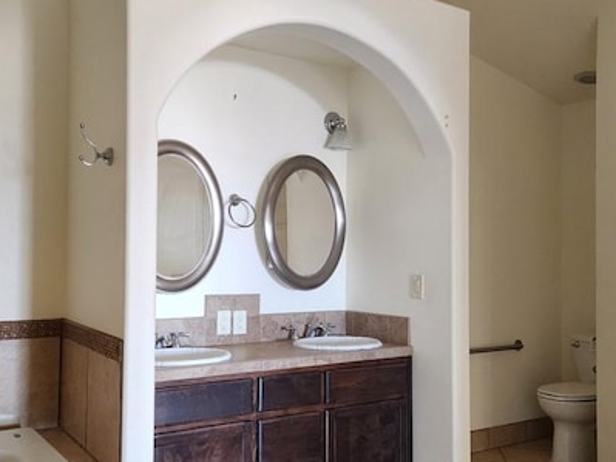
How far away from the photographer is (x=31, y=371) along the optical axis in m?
2.23

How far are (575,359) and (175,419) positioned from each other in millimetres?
2982

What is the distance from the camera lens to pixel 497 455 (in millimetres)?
3590

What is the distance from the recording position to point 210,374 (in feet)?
7.01

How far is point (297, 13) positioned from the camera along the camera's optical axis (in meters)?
2.24

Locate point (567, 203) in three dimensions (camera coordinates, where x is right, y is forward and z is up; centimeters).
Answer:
(181, 418, 19)

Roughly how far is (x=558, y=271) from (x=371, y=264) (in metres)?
1.81

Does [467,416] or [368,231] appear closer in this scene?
[467,416]

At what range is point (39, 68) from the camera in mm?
2332

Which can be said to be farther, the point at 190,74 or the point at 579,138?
the point at 579,138

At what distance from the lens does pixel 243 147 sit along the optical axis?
2945mm

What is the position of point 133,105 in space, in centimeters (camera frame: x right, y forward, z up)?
(-57, 183, 40)

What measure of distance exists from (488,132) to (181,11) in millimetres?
2436

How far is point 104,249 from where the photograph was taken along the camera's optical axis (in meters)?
1.97

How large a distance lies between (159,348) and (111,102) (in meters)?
1.10

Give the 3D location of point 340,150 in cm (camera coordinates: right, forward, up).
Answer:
(17, 325, 45)

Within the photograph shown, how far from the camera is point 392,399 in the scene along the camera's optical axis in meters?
2.68

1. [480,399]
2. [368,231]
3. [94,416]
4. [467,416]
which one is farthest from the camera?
[480,399]

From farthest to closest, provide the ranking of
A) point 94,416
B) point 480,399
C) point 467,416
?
point 480,399 → point 467,416 → point 94,416

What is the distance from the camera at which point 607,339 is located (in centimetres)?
287

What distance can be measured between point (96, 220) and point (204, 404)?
2.63ft

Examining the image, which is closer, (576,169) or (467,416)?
(467,416)

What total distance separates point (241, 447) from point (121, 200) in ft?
3.56
